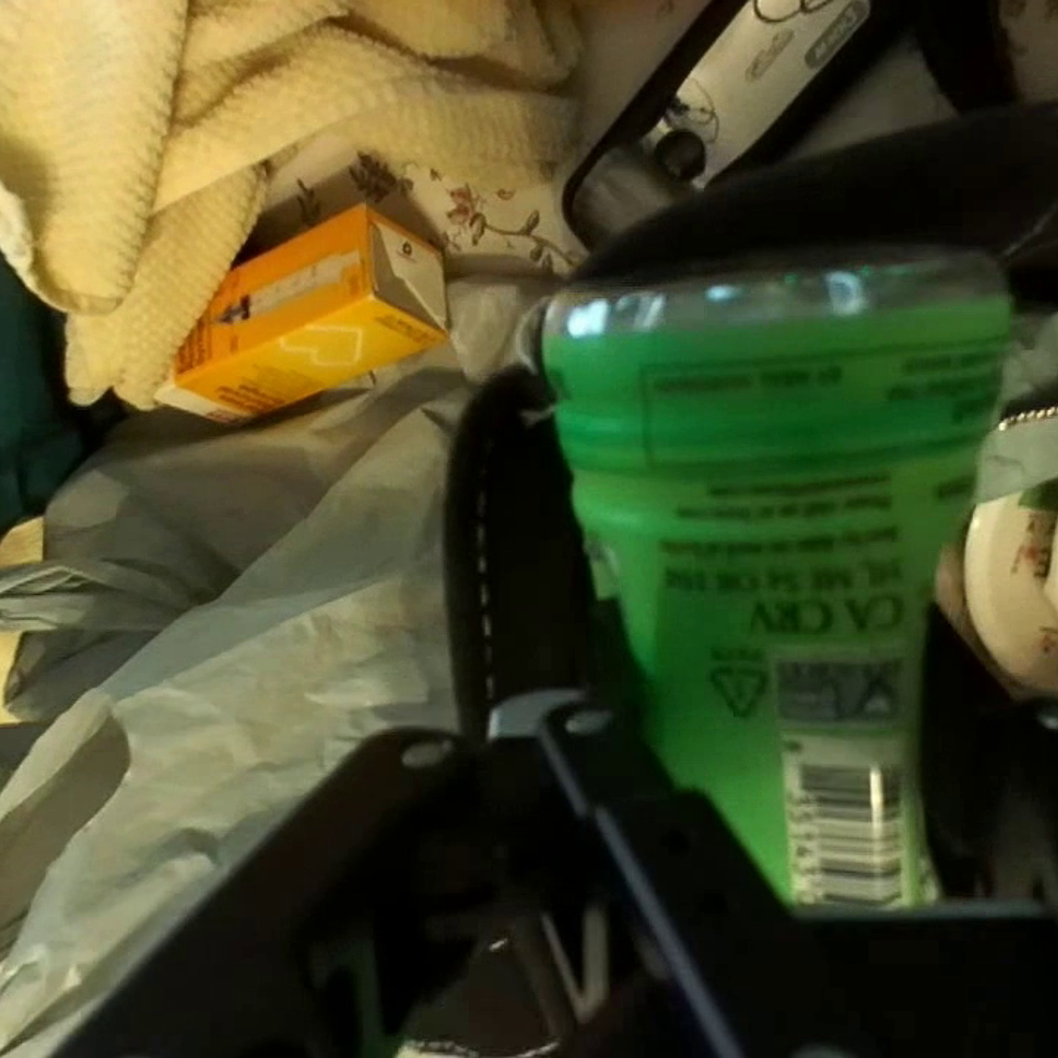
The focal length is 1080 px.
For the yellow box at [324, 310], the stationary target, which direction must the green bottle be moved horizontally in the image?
Left.

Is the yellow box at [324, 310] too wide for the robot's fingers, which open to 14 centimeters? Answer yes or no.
No.

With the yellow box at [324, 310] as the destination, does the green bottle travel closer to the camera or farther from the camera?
Farther.

